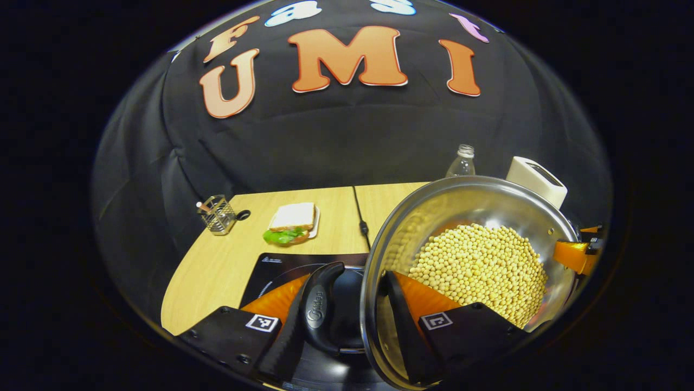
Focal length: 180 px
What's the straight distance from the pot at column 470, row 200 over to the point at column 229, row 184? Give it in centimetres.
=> ~90.7 centimetres.
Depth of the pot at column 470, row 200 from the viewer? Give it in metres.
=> ~0.178 metres.
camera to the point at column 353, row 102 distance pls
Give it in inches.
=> ~18.6 inches.
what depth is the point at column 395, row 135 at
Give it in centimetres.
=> ~54.4 centimetres.
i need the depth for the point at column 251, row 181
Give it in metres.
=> ~0.671 metres.
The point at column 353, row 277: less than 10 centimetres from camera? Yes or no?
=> No.
